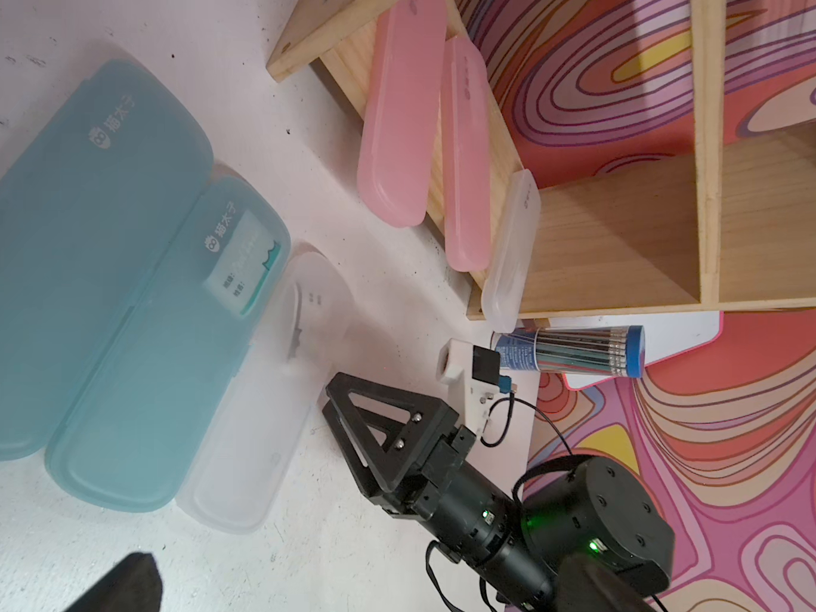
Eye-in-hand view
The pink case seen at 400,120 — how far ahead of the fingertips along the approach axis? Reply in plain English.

In the pointing direction, the distance still to close between the jaws and the pink case seen at 400,120 is 305 mm.

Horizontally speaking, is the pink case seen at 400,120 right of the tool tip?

yes

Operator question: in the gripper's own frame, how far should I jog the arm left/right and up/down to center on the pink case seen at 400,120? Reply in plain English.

The in-plane displacement from the gripper axis to the pink case seen at 400,120 amounts to 25 mm to the right and 98 mm up.

